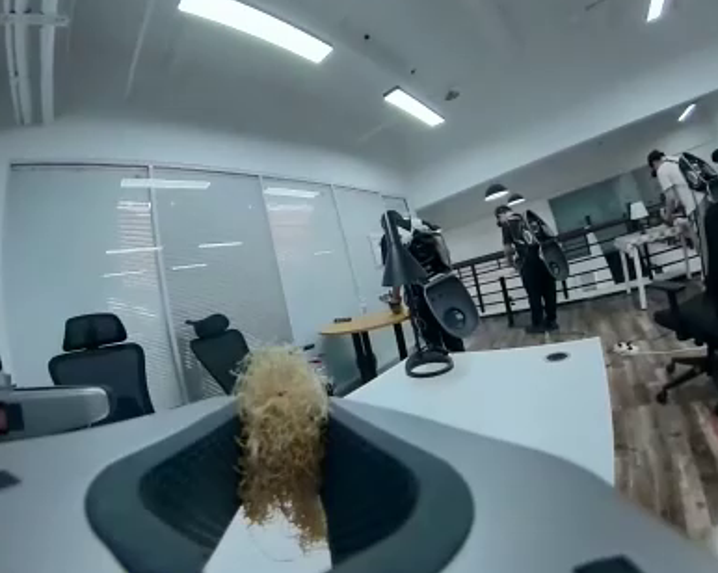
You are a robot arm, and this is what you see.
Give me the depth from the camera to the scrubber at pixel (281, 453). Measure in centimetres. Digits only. 8.9
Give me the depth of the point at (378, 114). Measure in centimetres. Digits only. 394.0
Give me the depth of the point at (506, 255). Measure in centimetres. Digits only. 338.5
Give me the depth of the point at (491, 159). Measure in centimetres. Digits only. 413.9
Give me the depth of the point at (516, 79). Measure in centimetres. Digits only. 347.9
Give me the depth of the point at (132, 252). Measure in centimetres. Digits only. 165.7
